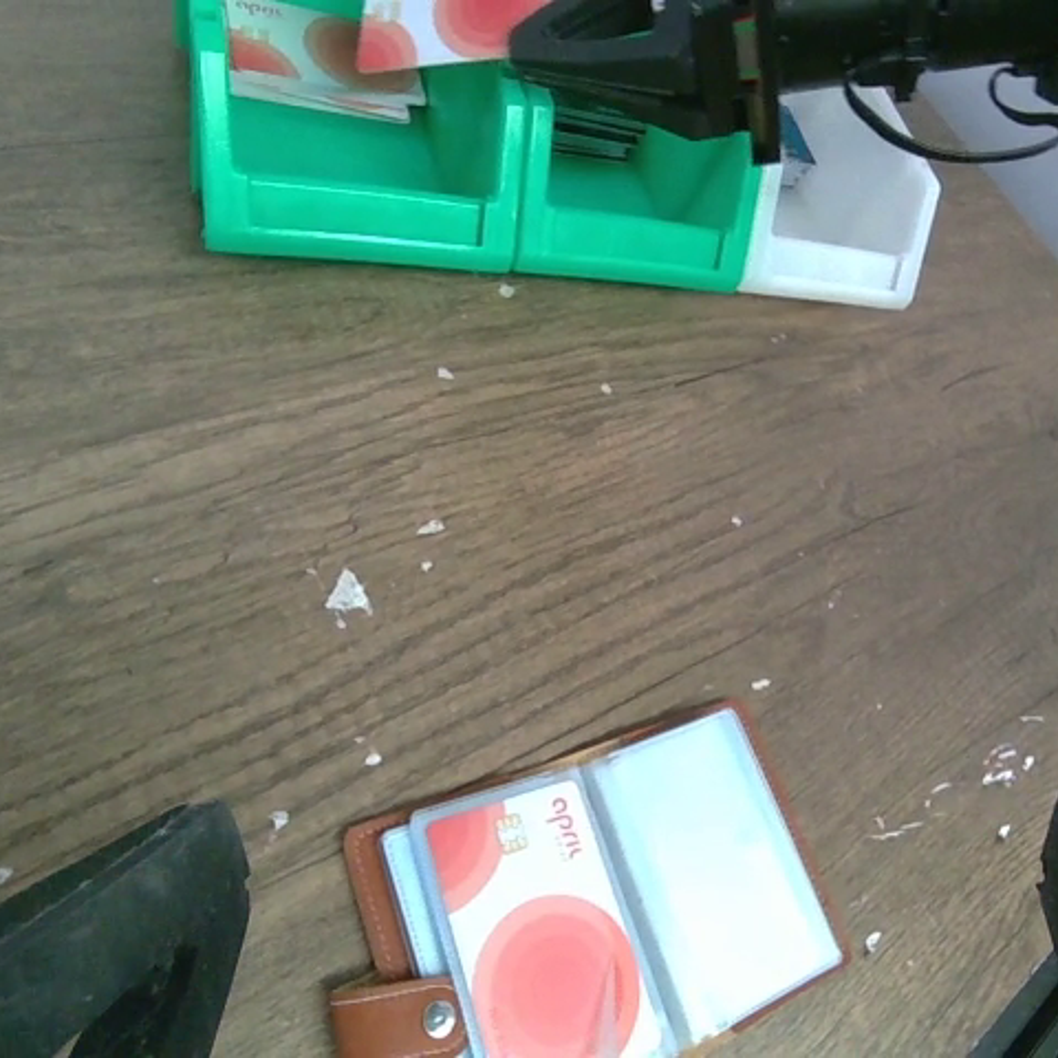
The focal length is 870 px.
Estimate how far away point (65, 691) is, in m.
0.252
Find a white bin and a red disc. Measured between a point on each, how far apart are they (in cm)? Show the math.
White bin: at (873, 208), depth ≈ 49.9 cm
Red disc: at (554, 975), depth ≈ 26.1 cm
Offset across the image ≈ 36.2 cm
Depth offset = 49.9 - 26.1 = 23.8 cm
Straight-line distance = √(offset across the image² + depth offset²) = √(36.2² + 23.8²) = 43.3 cm
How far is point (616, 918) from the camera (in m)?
0.277
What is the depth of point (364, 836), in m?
0.265
